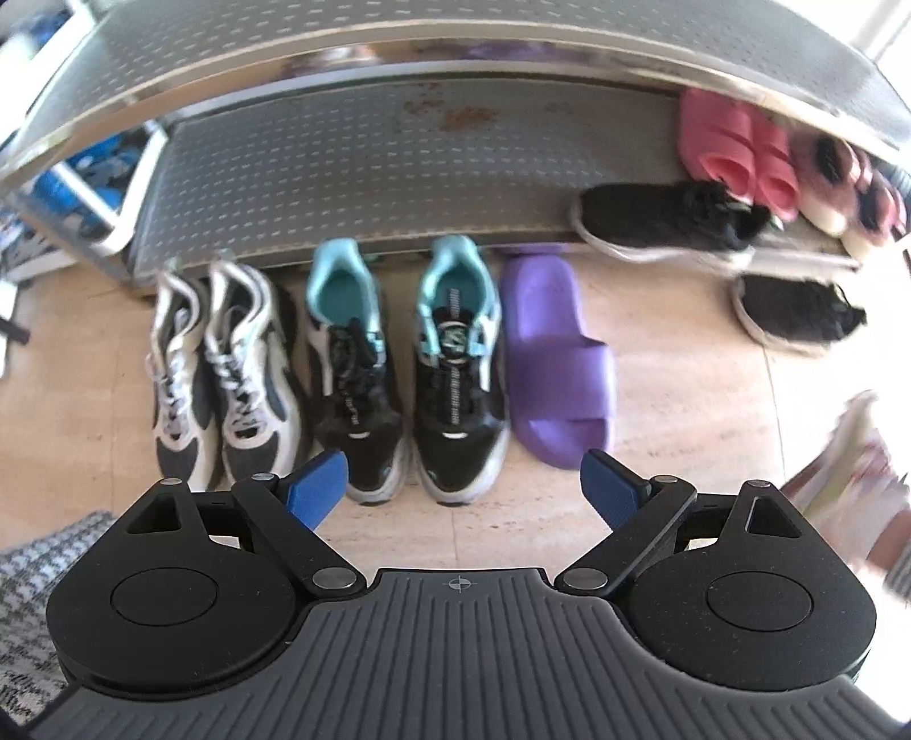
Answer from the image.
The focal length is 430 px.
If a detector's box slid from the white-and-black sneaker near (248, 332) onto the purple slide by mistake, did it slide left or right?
Right
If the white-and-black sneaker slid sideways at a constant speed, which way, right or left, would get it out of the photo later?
Right
